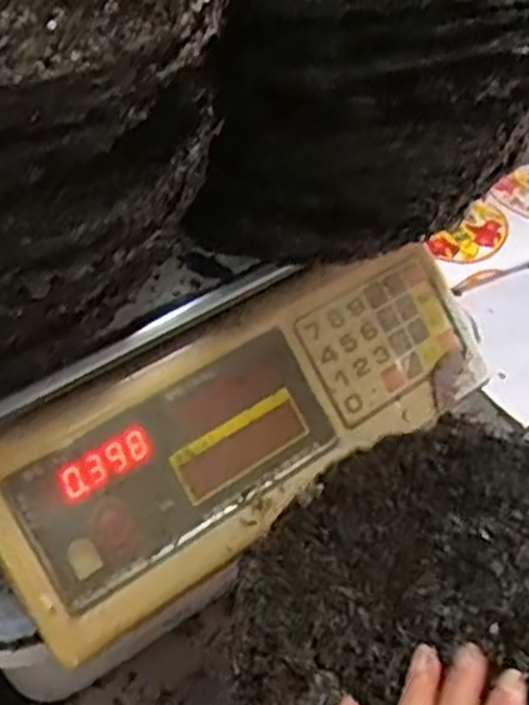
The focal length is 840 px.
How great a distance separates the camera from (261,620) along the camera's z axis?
0.429 meters

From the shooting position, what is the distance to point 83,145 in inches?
12.80

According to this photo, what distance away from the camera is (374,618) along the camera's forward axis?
40.5 centimetres

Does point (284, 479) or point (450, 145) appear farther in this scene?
point (284, 479)

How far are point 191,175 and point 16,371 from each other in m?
0.128

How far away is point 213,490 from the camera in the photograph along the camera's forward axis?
473 mm

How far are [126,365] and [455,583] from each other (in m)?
0.204

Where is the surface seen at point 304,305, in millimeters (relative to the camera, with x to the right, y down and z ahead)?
(25, -29, 513)

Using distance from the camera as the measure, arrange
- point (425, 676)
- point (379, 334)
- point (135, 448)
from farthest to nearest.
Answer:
point (379, 334) > point (135, 448) > point (425, 676)

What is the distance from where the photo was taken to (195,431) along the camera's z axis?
47.6 cm

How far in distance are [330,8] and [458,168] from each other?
10.9 cm

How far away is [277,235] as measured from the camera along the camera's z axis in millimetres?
457

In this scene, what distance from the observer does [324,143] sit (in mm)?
416

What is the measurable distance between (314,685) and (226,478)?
125mm

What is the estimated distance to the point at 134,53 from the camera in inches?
11.58

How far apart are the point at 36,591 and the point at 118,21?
27.7 cm

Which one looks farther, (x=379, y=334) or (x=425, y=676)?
(x=379, y=334)

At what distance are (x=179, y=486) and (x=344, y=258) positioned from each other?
157mm

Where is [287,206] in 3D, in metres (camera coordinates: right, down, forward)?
(0.012, -0.077, 0.444)

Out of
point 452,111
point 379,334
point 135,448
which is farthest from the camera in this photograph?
point 379,334

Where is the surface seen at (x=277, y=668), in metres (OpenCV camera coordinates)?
(0.006, 0.152, 0.410)

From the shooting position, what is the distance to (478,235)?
2.894 ft
